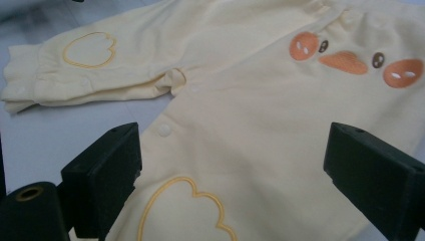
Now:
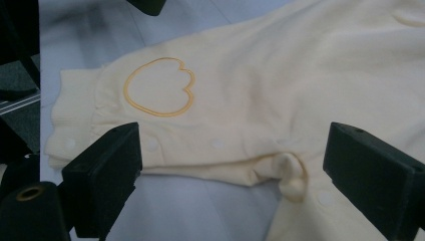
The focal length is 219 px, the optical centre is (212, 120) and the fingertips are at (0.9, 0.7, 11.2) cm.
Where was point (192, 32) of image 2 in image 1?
[116, 14]
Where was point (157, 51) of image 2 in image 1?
[88, 29]
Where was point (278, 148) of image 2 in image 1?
[168, 68]
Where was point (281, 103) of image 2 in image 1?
[175, 47]
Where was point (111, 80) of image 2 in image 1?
[51, 49]
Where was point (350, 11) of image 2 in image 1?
out of view
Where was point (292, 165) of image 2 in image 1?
[173, 73]
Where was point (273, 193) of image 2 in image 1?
[168, 98]
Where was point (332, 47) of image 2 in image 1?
[213, 10]
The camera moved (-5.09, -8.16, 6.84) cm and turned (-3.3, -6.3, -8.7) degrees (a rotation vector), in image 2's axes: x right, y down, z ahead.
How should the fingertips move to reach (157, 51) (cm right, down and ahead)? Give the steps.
Match in image 1: (88, 29)
Lens distortion: small
Corrected for the turn = (88, 29) rotated by (3.3, 6.3, 8.7) degrees = (130, 3)
Disparity in y = 3 - 51 = -48 px
Pixels from centre = 3 - 120 = -117 px
Depth = (focal length · move down - pixels from centre · move ahead) / disparity = (219 · (-8.16) - (-117) · 6.84) / (-48) = (-1787.04 - (-800.28)) / (-48) = -986.76 / (-48) = 20.6 cm
Right of the camera = (x - centre x) · depth / focal length = (157 - 212) · 20.6 / 219 = -5.2 cm
Down from the camera = (y - centre y) · depth / focal length = (51 - 120) · 20.6 / 219 = -6.5 cm
From the fingertips = (right, down, depth) - fingertips = (-5.2, -6.5, 20.6) - (0.9, 0.7, 11.2) = (-6.1, -7.2, 9.4) cm
Between the fingers? no
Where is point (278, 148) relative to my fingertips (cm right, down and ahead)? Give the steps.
Match in image 1: (168, 68)
Lens distortion: small
Corrected for the turn = (168, 68) rotated by (3.3, 6.3, 8.7) degrees = (201, 51)
Disparity in y = 51 - 148 = -97 px
Pixels from centre = 51 - 120 = -69 px
Depth = (focal length · move down - pixels from centre · move ahead) / disparity = (219 · (-8.16) - (-69) · 6.84) / (-97) = (-1787.04 - (-471.96)) / (-97) = -1315.08 / (-97) = 13.6 cm
Right of the camera = (x - centre x) · depth / focal length = (278 - 212) · 13.6 / 219 = 4.1 cm
Down from the camera = (y - centre y) · depth / focal length = (148 - 120) · 13.6 / 219 = 1.7 cm
From the fingertips = (right, down, depth) - fingertips = (4.1, 1.7, 13.6) - (0.9, 0.7, 11.2) = (3.2, 1.0, 2.4) cm
Between the fingers? no
